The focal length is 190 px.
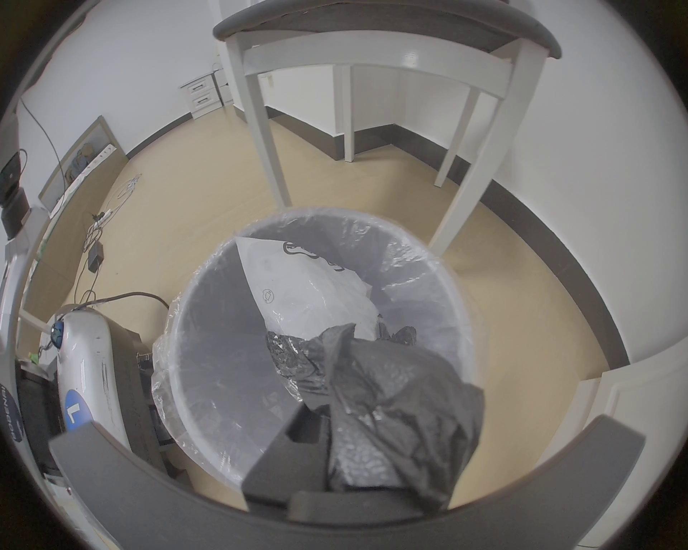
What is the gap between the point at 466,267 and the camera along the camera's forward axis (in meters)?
0.41

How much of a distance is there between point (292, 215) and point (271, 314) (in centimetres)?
10.0

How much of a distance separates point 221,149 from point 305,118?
0.52 m

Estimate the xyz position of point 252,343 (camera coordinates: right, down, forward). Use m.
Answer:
(-0.108, 0.079, 0.196)

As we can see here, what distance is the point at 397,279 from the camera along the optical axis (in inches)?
6.32

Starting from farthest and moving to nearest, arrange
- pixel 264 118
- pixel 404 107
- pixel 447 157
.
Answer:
1. pixel 404 107
2. pixel 447 157
3. pixel 264 118

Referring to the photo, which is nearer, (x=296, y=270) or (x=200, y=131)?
(x=296, y=270)

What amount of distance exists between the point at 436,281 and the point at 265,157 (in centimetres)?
34.1

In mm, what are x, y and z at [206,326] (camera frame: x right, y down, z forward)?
(-124, 45, 140)

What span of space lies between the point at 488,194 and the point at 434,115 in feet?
1.06

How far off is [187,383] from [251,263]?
4.30 inches

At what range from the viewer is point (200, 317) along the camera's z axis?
0.441ft

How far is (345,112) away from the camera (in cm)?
45.6

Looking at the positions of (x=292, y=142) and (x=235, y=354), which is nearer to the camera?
(x=235, y=354)

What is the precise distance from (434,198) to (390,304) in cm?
50.2

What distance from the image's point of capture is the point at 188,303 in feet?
0.42

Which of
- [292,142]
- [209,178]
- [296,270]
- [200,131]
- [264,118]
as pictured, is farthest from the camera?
[200,131]

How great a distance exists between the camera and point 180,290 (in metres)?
0.39

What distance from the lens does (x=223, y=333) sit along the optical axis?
159 millimetres

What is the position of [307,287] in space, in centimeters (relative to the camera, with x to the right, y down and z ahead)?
(-2.0, 0.7, 10.2)

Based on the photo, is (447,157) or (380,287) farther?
(447,157)

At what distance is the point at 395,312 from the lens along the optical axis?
16.9cm

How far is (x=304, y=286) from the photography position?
0.10 meters
